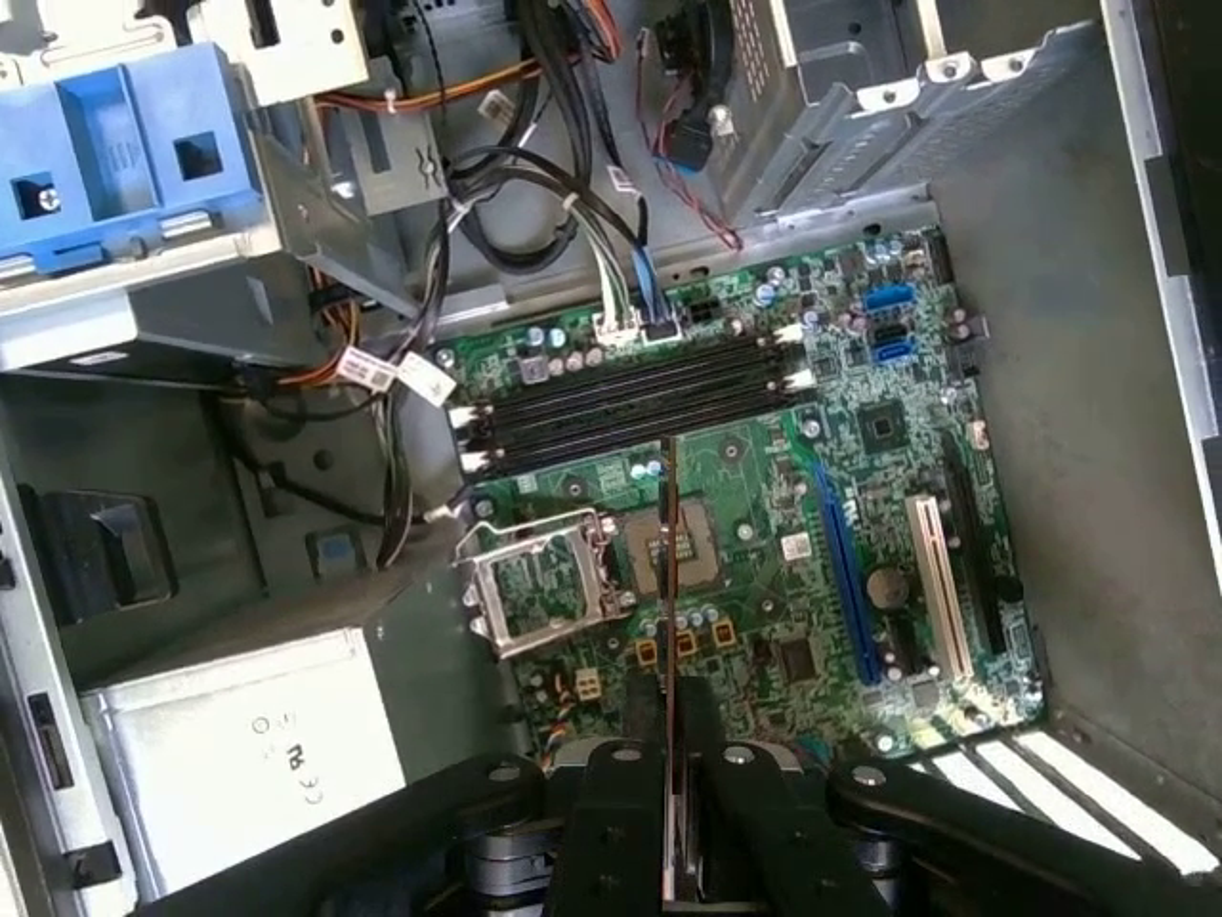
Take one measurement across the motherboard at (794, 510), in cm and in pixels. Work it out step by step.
Actual span ≈ 25.1 cm
Opposite edges: (459, 562), (995, 480)
Span in pixels = √((995 − 459)² + (562 − 480)²) = 542 px
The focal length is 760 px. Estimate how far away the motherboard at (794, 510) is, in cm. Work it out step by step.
Distance = focal length × actual span / span in pixels = 760 × 25.1 / 542 = 35.2 cm
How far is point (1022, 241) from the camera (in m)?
0.298
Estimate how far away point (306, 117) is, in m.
0.250
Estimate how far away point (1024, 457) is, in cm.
33.3
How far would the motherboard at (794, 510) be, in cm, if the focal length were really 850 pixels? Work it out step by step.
Distance = focal length × actual span / span in pixels = 850 × 25.1 / 542 = 39.4 cm
